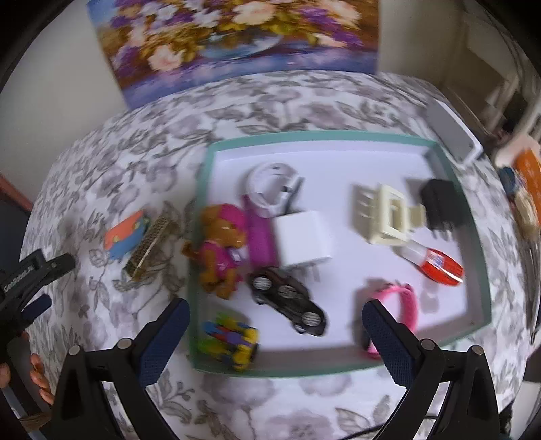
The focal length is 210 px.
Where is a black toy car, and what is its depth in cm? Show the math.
Position in the image: (287, 301)
Edges: (280, 313), (301, 283)
Apparent size = √((301 − 280)² + (313 − 283)²) = 37 px
True size ≈ 2.8 cm
Depth = focal length × true size ÷ apparent size = 210 × 2.8 ÷ 37 = 15.9 cm
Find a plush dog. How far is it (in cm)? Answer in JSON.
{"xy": [220, 250], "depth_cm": 16.6}
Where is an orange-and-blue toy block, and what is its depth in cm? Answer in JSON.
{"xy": [125, 234], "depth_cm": 20.1}
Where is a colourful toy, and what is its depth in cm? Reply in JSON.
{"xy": [232, 340], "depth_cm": 13.6}
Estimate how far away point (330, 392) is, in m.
0.143
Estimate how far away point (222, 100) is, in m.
0.301
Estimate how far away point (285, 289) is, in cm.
15.0
